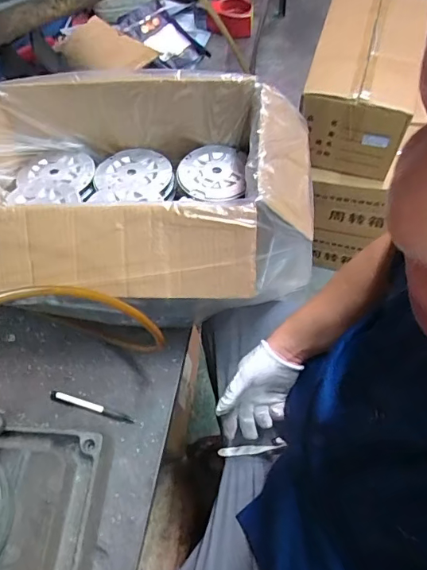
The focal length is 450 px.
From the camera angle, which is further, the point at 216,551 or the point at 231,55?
the point at 231,55

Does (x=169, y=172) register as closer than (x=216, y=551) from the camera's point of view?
No

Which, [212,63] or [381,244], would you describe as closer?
[381,244]

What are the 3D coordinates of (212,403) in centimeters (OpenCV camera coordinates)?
(-0.2, 35.9, 135.8)

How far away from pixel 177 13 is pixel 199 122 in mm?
493

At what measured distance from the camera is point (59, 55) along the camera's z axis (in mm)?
973

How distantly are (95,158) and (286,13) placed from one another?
1.64 meters

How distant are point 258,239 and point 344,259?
0.94 metres

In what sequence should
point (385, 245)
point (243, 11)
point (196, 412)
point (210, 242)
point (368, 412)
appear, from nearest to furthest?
1. point (368, 412)
2. point (385, 245)
3. point (210, 242)
4. point (243, 11)
5. point (196, 412)

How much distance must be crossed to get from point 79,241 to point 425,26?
0.95 meters

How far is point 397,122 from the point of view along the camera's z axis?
3.244ft

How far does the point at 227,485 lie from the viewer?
62.9 centimetres

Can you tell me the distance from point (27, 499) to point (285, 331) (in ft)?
1.30

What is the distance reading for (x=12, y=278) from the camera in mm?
631

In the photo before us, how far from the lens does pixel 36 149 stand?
79.4 cm

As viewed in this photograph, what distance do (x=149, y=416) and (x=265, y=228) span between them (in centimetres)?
33.0

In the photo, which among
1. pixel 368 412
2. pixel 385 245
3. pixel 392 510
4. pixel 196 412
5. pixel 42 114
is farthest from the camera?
pixel 196 412

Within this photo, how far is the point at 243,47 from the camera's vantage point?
106.4 centimetres

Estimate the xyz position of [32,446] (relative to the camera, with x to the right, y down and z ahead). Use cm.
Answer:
(-25.0, 22.3, 62.3)

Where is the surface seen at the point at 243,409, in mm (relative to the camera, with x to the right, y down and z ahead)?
(43, 177, 635)

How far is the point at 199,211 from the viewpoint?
0.58 meters

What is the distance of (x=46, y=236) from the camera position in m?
0.62

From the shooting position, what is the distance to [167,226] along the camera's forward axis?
0.60 m
